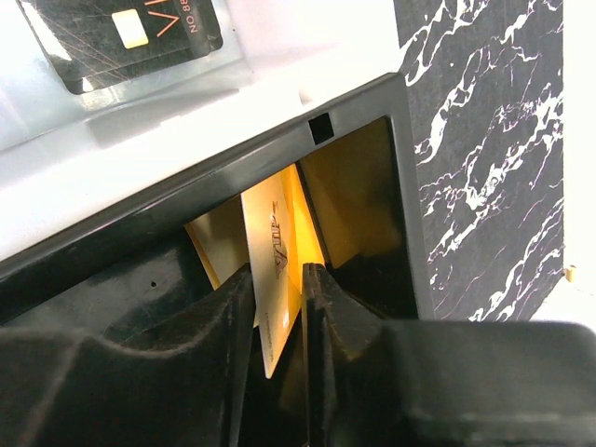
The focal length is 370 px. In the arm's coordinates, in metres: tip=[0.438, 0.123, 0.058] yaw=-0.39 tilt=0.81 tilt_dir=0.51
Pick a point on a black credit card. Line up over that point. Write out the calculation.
Black credit card: at (102, 44)
Where the gripper would land: (278, 268)
Gap right in the picture ≈ -0.051 m
Gap up in the picture ≈ 0.082 m
Picture right, in the arm's axes = (cos(yaw), sin(yaw)) = (cos(-0.39), sin(-0.39)) = (0.925, -0.380)
Picture up, in the arm's axes = (-sin(yaw), cos(yaw)) = (0.380, 0.925)
Move = gap right × picture right + gap up × picture up = -0.051 × (0.925, -0.380) + 0.082 × (0.380, 0.925) = (-0.016, 0.095) m
Goal = tip + move = (0.438, 0.123) + (-0.016, 0.095) = (0.422, 0.218) m
Length of the move = √((-0.016)² + 0.095²) = 0.096 m
Lined up before moving (within 0.02 m)? 0.096 ≥ 0.02, so no
